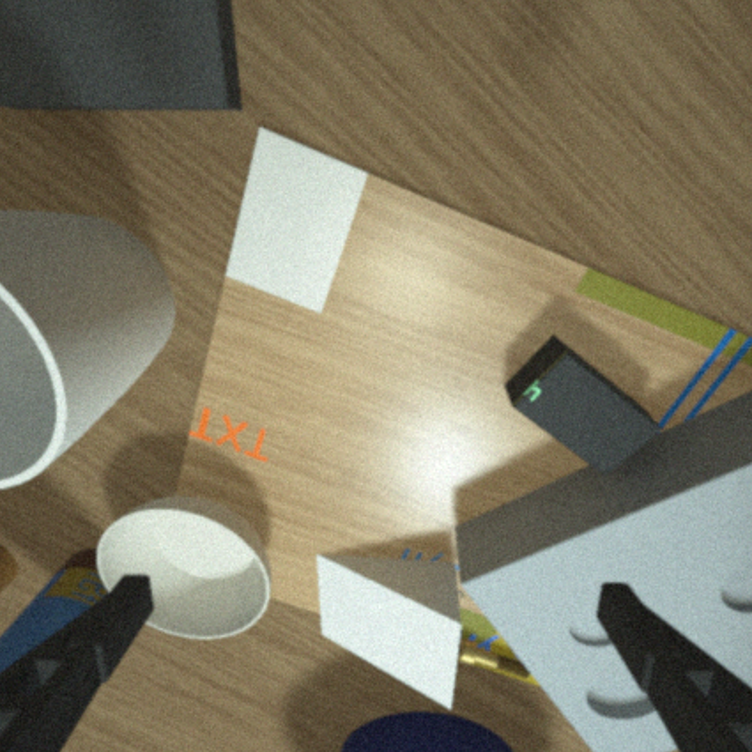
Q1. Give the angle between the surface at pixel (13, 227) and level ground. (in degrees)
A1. 86

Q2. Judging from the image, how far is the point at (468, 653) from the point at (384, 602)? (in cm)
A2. 6.5

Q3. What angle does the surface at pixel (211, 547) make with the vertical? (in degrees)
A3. 90

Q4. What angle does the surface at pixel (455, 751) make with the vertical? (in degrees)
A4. 11

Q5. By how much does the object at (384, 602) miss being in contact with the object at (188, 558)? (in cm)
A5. 2.6

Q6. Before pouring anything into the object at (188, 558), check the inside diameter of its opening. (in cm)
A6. 8.0

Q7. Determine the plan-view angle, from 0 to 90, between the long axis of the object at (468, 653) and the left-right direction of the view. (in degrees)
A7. 21

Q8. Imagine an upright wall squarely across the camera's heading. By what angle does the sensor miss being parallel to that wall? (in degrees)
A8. 67

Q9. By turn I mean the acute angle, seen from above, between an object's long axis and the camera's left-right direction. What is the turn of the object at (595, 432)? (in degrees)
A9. 36

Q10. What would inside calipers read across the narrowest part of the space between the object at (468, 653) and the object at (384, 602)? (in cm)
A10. 0.5

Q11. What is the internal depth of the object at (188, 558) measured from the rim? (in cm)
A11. 2.6

